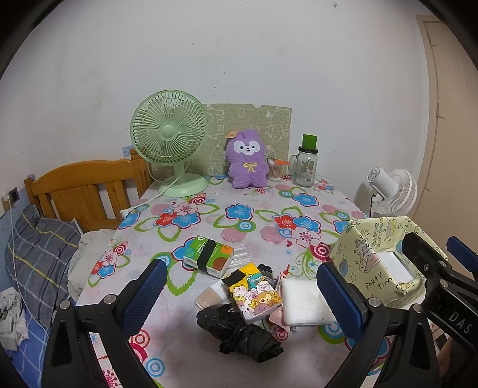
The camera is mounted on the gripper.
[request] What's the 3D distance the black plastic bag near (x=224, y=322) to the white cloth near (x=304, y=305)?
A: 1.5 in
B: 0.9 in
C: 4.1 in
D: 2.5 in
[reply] C
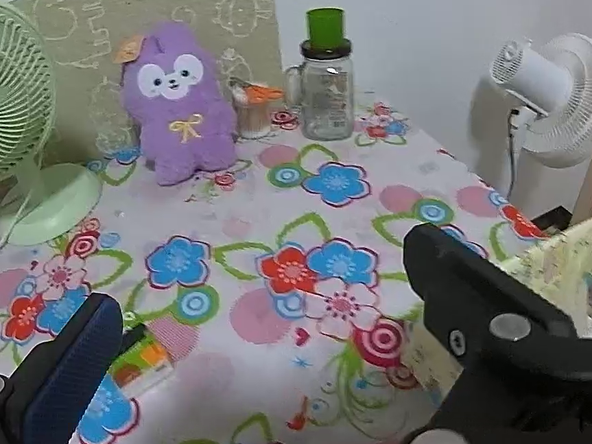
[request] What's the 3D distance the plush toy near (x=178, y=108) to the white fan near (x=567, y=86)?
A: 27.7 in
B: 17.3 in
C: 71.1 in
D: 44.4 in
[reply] A
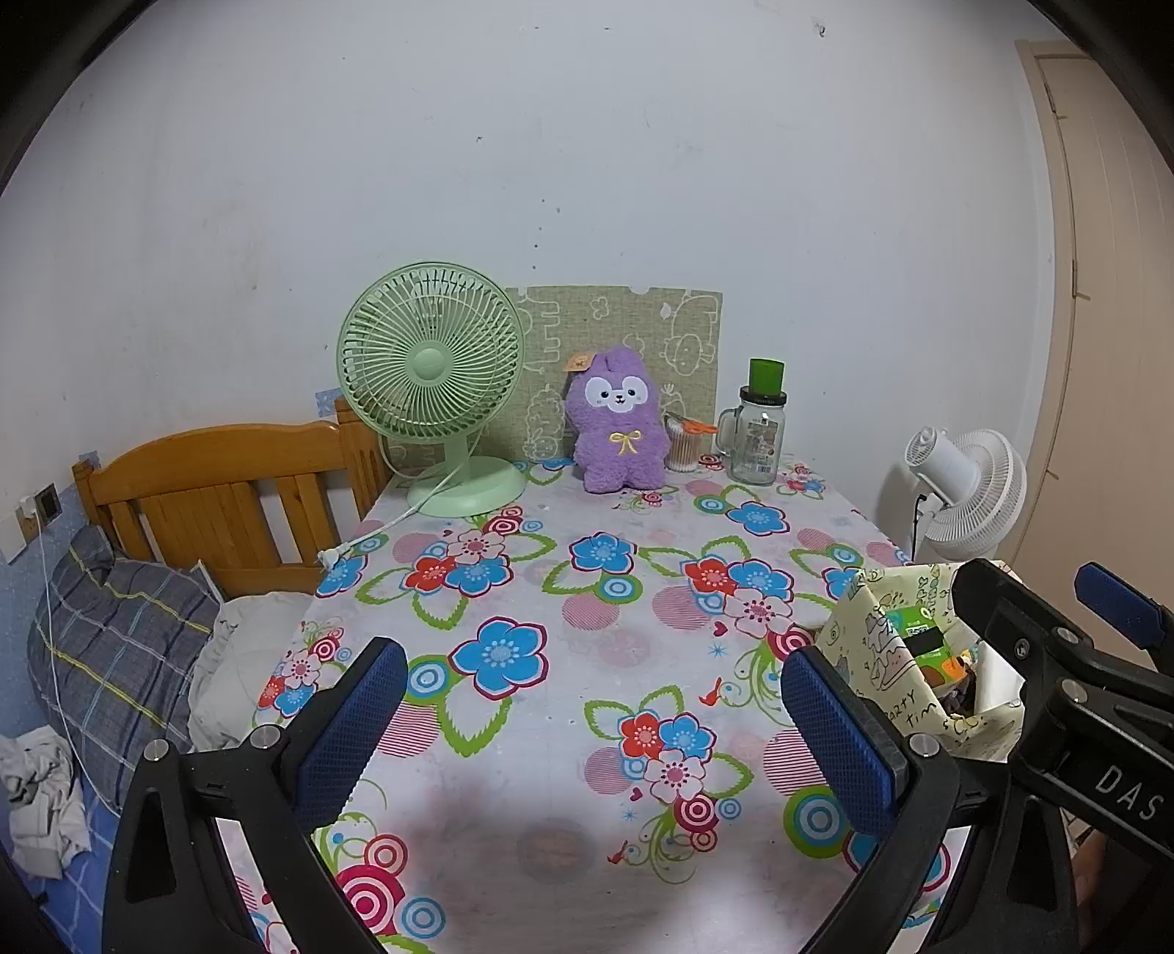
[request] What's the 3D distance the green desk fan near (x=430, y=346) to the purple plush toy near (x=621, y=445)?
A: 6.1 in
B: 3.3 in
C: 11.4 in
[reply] C
